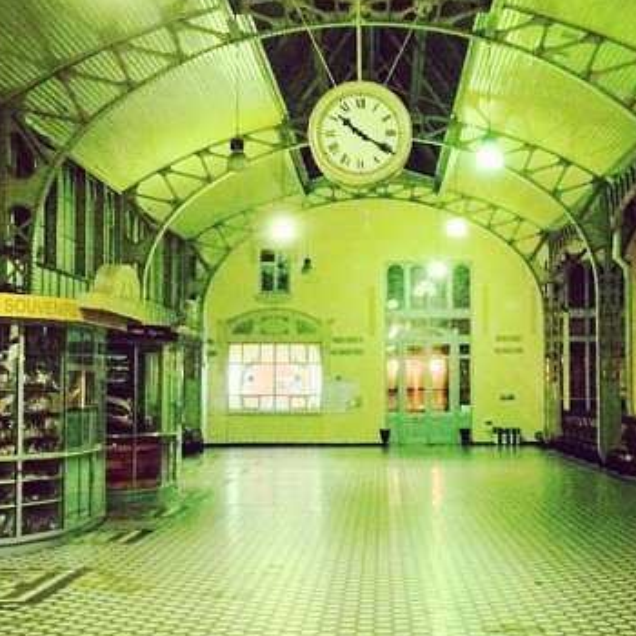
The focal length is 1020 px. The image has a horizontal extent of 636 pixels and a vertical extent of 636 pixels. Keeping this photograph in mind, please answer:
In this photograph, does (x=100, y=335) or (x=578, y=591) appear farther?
(x=100, y=335)

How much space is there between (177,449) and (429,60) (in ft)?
30.2

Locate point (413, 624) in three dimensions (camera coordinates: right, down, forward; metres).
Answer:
(0.66, 2.11, 6.95)

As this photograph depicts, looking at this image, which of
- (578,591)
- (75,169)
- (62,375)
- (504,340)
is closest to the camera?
(578,591)

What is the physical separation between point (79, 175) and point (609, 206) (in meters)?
10.0

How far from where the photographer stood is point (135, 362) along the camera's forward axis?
49.1ft

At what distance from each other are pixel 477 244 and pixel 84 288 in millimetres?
13330

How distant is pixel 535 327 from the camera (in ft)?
90.8

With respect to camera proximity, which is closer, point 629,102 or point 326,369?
point 629,102

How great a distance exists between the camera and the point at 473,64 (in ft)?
53.5

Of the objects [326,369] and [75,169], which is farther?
[326,369]

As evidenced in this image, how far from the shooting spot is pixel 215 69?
1618cm

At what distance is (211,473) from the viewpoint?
19.6 metres

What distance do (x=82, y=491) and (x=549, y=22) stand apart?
27.1 ft

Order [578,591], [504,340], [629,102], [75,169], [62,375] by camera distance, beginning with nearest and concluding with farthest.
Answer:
[578,591] → [62,375] → [629,102] → [75,169] → [504,340]

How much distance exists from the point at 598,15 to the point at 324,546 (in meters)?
7.41

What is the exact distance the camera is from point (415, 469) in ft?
65.0

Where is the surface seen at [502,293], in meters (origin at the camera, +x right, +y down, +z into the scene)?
(5.13, -0.68, 28.00)

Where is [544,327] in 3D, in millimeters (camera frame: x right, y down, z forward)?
(5913, 262, 26226)

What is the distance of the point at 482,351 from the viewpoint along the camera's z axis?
27.9 meters

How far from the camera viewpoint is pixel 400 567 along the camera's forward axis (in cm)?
906

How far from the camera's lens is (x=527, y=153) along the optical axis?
20.2 m

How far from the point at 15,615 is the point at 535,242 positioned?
2185 centimetres
